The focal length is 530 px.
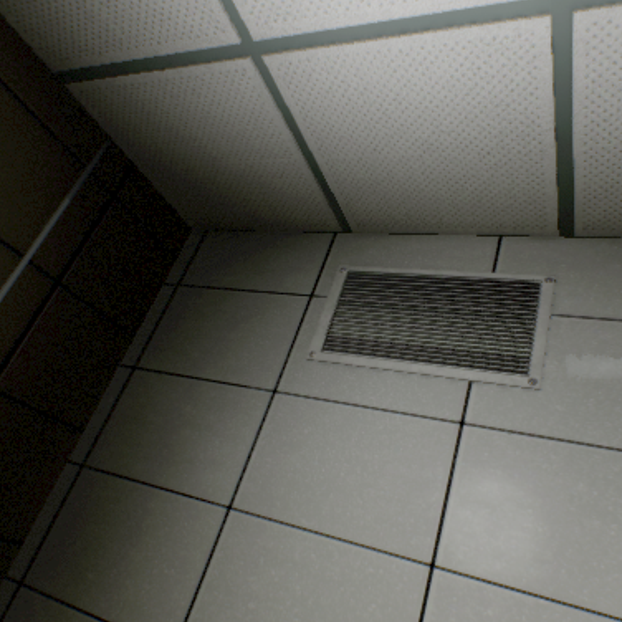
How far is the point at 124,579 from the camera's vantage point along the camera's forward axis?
2.11m

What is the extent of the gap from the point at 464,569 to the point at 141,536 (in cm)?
127

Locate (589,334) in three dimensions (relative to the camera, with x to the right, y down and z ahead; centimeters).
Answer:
(103, 9, 185)

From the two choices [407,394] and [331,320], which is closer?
[407,394]

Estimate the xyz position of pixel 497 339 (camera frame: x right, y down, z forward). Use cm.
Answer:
(72, 11, 197)

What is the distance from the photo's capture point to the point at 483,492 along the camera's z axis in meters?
1.72

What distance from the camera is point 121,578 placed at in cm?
212

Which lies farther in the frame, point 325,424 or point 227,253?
point 227,253

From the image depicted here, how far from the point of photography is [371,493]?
1.88 m

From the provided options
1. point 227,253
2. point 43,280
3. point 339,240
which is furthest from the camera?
point 227,253

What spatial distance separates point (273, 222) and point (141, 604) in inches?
68.4

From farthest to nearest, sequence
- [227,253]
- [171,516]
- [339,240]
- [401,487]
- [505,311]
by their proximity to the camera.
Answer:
[227,253], [339,240], [171,516], [505,311], [401,487]

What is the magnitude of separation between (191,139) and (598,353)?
1880 millimetres

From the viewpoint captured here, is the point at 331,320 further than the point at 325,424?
Yes

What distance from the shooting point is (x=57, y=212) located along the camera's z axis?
2396 mm

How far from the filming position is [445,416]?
1914 millimetres

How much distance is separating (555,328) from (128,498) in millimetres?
1861

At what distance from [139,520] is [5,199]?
1.37 metres

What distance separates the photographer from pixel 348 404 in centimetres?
211

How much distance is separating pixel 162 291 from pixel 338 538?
1648mm

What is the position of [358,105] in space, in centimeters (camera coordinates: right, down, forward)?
(18, -73, 188)

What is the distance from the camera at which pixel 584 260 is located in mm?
2010

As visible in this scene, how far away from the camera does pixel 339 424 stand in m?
2.08
